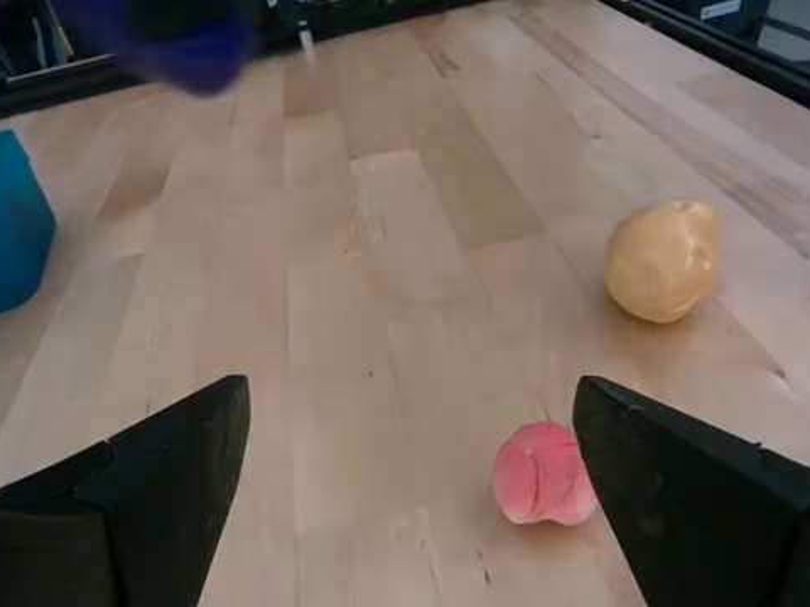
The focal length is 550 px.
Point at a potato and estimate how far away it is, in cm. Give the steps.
Location: (662, 253)
Edges: (657, 322), (666, 203)
Size in the image = √((666 - 657)² + (322 - 203)²) = 119 px
Physical size ≈ 4.8 cm
Depth = focal length · physical size / size in the image = 550 · 4.8 / 119 = 22.2 cm
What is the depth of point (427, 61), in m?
0.50
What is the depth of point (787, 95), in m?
0.35
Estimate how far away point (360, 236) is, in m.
0.31
